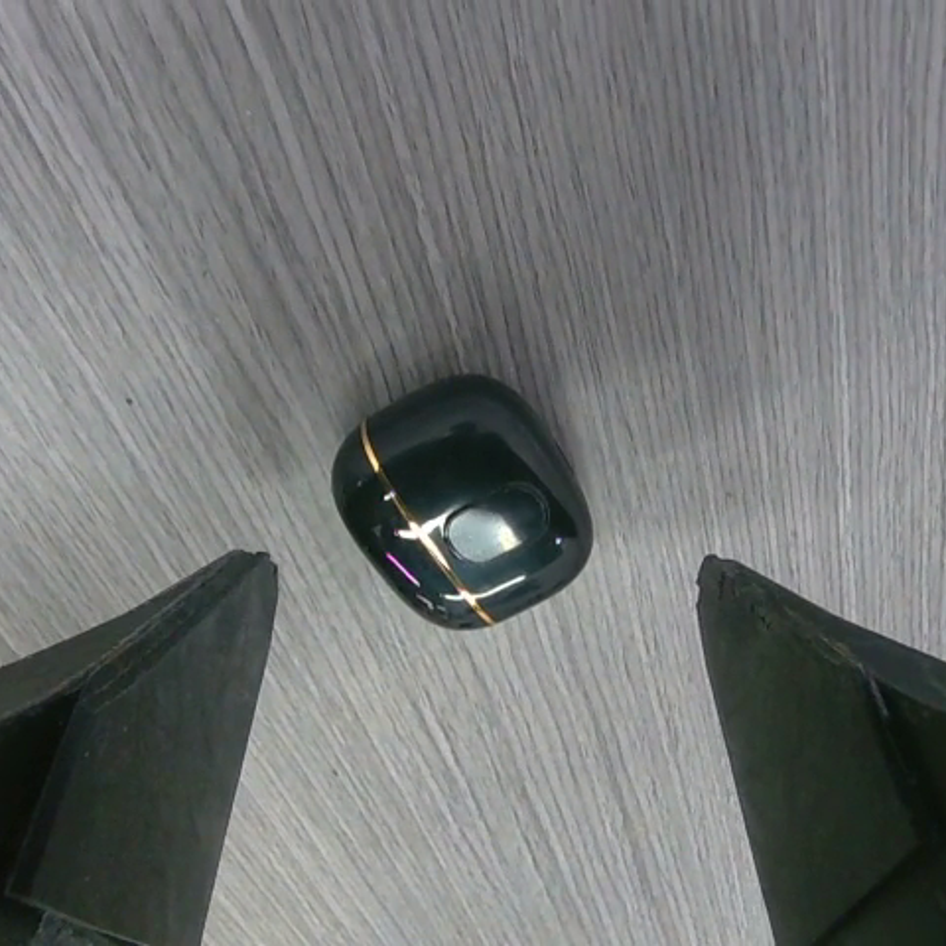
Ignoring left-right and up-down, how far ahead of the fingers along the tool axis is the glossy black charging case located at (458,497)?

0.009 metres.

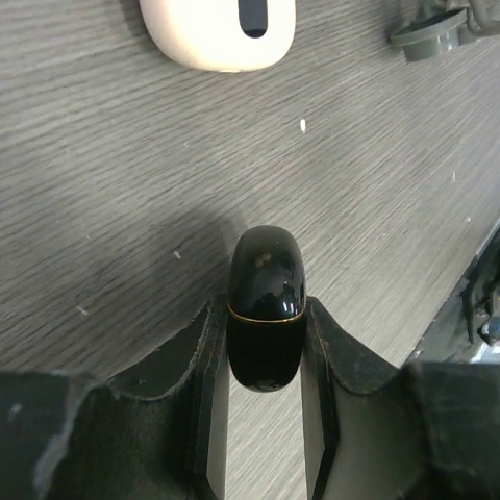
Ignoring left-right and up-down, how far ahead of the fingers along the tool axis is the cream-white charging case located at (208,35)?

0.034 metres.

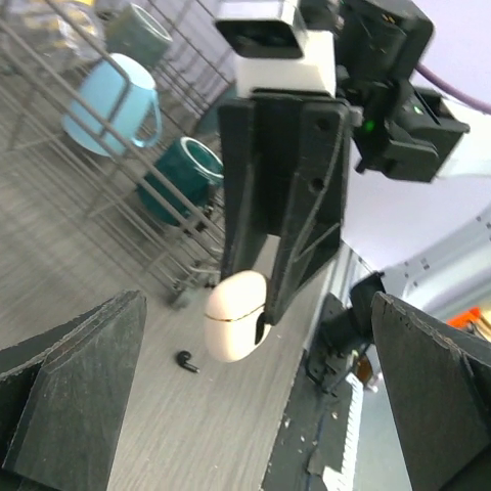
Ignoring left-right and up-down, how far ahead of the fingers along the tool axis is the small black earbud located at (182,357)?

0.115 metres.

